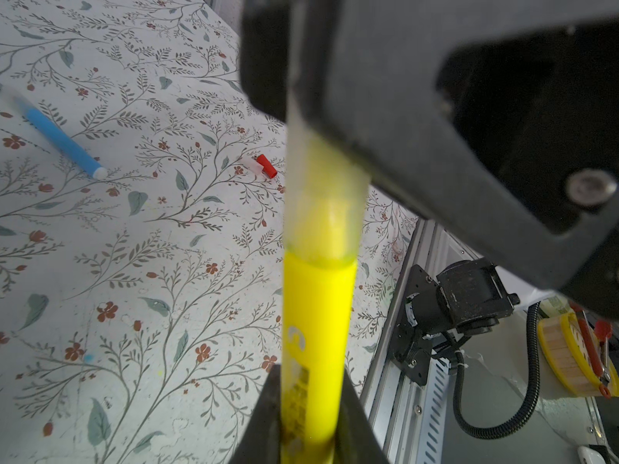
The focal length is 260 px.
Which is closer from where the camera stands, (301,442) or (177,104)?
(301,442)

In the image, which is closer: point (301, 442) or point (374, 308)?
point (301, 442)

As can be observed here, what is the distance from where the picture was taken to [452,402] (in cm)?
37.8

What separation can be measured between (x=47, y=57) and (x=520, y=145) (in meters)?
0.523

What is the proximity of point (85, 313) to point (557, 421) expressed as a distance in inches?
31.74

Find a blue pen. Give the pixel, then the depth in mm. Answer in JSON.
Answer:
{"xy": [61, 140], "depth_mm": 288}

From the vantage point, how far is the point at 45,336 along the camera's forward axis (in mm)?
219

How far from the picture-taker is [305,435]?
68 millimetres

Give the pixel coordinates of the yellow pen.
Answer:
(316, 321)

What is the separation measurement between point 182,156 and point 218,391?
0.288m

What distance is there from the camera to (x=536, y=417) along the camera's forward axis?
1.619 feet

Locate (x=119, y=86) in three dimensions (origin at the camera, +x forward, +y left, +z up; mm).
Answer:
(375, 275, 198)

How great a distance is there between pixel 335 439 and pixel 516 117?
8.9 centimetres

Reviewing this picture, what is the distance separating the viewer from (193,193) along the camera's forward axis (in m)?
0.353

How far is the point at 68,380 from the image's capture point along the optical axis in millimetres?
214

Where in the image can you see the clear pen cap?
(322, 201)

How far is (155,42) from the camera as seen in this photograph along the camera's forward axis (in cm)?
45.8

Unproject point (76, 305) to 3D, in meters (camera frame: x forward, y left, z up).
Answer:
(0.239, 0.213, -0.063)

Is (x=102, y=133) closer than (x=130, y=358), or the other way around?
(x=130, y=358)

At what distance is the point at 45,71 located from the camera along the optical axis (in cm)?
32.9

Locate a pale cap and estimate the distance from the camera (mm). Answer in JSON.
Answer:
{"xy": [248, 162], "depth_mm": 429}
